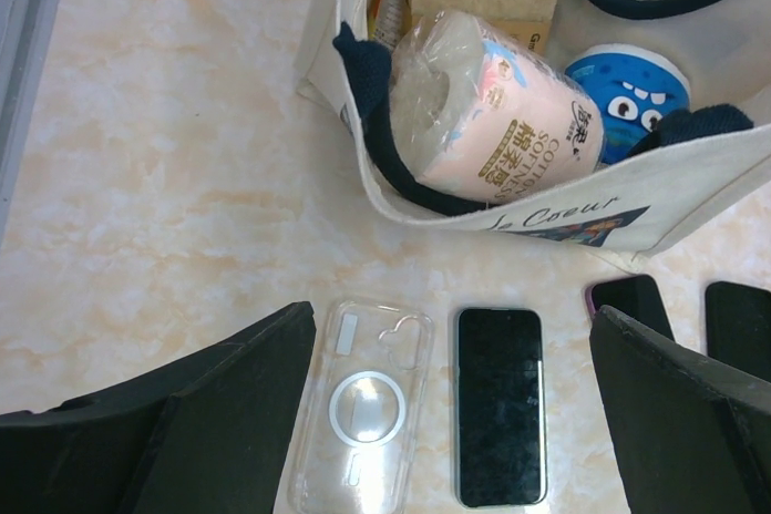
1. What side-to-side motion aligns the claw with the black phone @ (500, 372)?
A) left by 0.041 m
B) right by 0.041 m
B
2. Looking at the gripper, is the phone case @ (366, 393) off to its left or its right?
A) right
B) left
B
3. What distance separates the black phone @ (500, 372) from the camera?
A) 0.189 m
B) 0.096 m
C) 0.372 m
C
4. Given the gripper's current pointing direction, how far ahead of the fingertips is the phone case @ (366, 393)?
A) 0.150 m
B) 0.068 m
B
